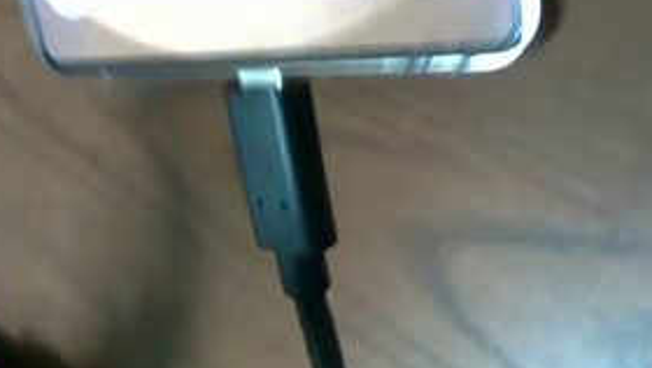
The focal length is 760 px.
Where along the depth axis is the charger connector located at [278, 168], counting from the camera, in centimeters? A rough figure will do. 10 centimeters
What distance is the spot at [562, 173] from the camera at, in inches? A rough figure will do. 11 inches
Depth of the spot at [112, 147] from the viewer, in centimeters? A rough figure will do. 46 centimeters
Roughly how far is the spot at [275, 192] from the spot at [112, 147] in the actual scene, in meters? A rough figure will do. 0.37 meters
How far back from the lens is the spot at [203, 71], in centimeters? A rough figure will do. 10 centimeters
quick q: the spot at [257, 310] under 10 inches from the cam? no
